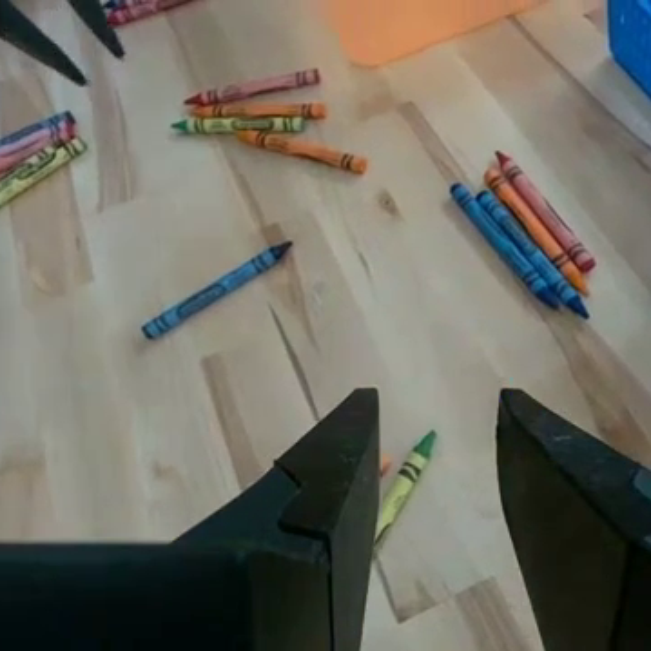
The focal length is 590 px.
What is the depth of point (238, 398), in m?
0.292
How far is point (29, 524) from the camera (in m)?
0.275
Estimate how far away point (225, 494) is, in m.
0.271
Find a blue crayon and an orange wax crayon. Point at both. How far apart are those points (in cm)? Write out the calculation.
Blue crayon: pixel (271, 256), depth: about 32.4 cm
Orange wax crayon: pixel (503, 191), depth: about 32.2 cm
Difference across the image: about 13.2 cm
Depth difference = 32.4 - 32.2 = 0.2 cm
Distance = sqrt(difference across the image^2 + depth difference^2) = sqrt(13.2^2 + 0.2^2) = 13.2 cm
